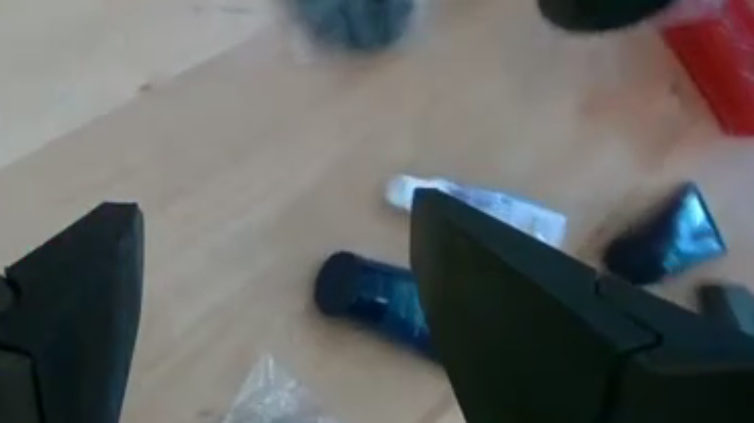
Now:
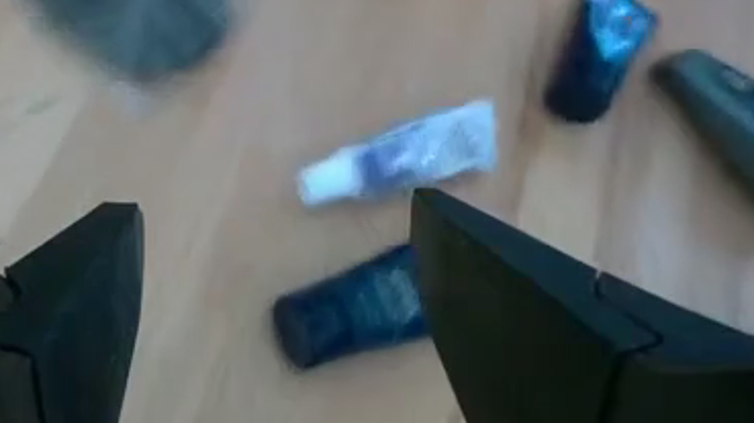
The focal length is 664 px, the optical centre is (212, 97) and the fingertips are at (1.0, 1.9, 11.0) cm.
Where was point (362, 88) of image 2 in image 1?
[473, 148]
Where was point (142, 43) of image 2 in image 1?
[332, 10]
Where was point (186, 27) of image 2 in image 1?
[371, 18]
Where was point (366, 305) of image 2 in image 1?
[403, 297]
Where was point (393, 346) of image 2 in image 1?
[404, 342]
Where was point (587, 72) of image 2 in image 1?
[657, 243]
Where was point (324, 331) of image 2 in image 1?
[369, 292]
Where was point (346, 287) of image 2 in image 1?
[395, 275]
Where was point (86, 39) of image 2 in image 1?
out of view
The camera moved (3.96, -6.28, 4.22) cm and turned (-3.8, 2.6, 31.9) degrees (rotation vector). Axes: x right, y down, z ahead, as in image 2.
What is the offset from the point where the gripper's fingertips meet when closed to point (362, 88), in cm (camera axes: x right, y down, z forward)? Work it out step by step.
In image 1: (473, 148)
Lens distortion: small
Corrected for the turn = (473, 148) rotated by (3.8, -2.6, -31.9) degrees = (417, -30)
Parallax in y = -30 - 88 = -118 px
Pixels from centre = -30 - 97 = -127 px
Depth = (focal length * move down - pixels from centre * move ahead) / parallax = (664 * (-6.28) - (-127) * 4.22) / (-118) = (-4169.92 - (-535.94)) / (-118) = -3633.98 / (-118) = 30.8 cm
Right of the camera = (x - centre x) * depth / focal length = (362 - 212) * 30.8 / 664 = 7.0 cm
Down from the camera = (y - centre y) * depth / focal length = (88 - 97) * 30.8 / 664 = -0.4 cm
Offset = (right, down, depth) - fingertips = (7.0, -0.4, 30.8) - (1.0, 1.9, 11.0) = (6.0, -2.3, 19.8) cm
If I closed now, would that point be between the fingertips? no
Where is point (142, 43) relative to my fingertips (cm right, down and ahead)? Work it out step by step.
In image 1: (332, 10)
Lens distortion: small
Corrected for the turn = (332, 10) rotated by (3.8, -2.6, -31.9) degrees = (228, -75)
Parallax in y = -75 - 43 = -118 px
Pixels from centre = -75 - 97 = -172 px
Depth = (focal length * move down - pixels from centre * move ahead) / parallax = (664 * (-6.28) - (-172) * 4.22) / (-118) = (-4169.92 - (-725.84)) / (-118) = -3444.08 / (-118) = 29.2 cm
Right of the camera = (x - centre x) * depth / focal length = (142 - 212) * 29.2 / 664 = -3.1 cm
Down from the camera = (y - centre y) * depth / focal length = (43 - 97) * 29.2 / 664 = -2.4 cm
Offset = (right, down, depth) - fingertips = (-3.1, -2.4, 29.2) - (1.0, 1.9, 11.0) = (-4.1, -4.3, 18.2) cm
If I closed now, would that point be between the fingertips? no
